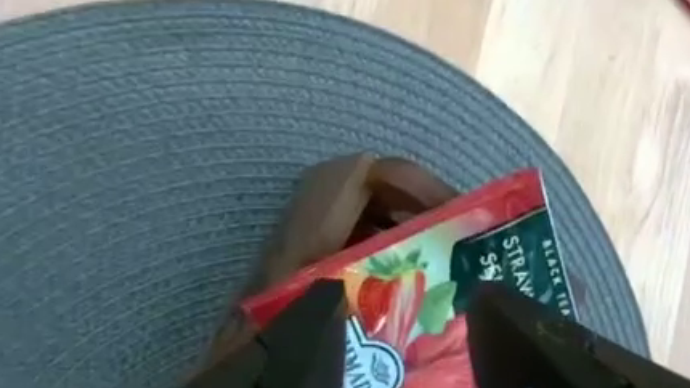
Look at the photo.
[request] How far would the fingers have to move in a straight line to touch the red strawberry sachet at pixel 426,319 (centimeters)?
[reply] 2.0
